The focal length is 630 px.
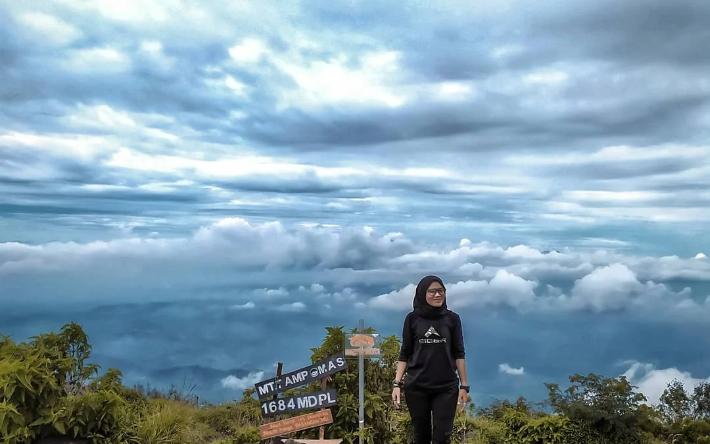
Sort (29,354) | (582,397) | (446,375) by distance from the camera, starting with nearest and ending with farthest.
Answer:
(446,375) < (29,354) < (582,397)

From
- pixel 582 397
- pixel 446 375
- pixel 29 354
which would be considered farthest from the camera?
pixel 582 397

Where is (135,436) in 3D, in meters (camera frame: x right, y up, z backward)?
(-2.75, -2.68, -7.81)

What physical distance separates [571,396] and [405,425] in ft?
8.20

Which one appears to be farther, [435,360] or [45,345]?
[45,345]

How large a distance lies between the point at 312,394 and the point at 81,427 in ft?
8.92

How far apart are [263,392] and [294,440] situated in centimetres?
69

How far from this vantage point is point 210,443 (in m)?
8.68

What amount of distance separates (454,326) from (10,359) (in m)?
5.17

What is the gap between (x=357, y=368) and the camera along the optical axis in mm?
8070

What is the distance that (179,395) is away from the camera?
10992mm

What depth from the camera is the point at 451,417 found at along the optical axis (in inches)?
248

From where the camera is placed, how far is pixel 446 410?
6273mm

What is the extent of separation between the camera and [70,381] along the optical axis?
26.5ft

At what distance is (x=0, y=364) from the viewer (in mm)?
7059

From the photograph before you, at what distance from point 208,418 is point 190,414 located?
40 centimetres

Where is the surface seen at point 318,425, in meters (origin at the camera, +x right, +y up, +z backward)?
(-0.45, -2.49, -7.64)

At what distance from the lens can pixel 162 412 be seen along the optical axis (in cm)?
856

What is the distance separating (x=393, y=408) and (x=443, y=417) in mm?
2154

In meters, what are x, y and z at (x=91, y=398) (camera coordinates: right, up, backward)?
(-3.09, -2.07, -7.31)

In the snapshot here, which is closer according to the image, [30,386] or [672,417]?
[30,386]

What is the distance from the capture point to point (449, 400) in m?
6.29
